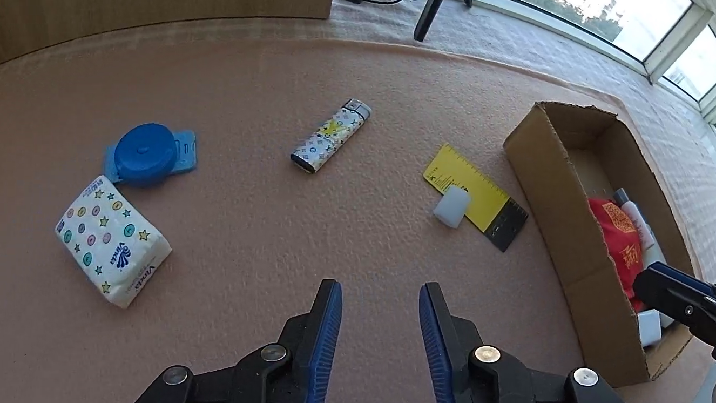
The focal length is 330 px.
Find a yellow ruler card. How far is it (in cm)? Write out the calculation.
Location: (493, 212)
Opposite edges: (434, 157), (516, 233)
Apparent span = √((516 − 434)² + (233 − 157)²) = 112 px
Actual span ≈ 9.5 cm
Distance = focal length × actual span / apparent span = 330 × 9.5 / 112 = 28.0 cm
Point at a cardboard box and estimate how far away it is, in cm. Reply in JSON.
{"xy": [566, 161], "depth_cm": 23.2}
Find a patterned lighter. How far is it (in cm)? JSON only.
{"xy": [335, 132], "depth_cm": 25.1}
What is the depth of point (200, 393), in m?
0.06
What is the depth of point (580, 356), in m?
0.22
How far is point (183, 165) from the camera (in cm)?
20.9
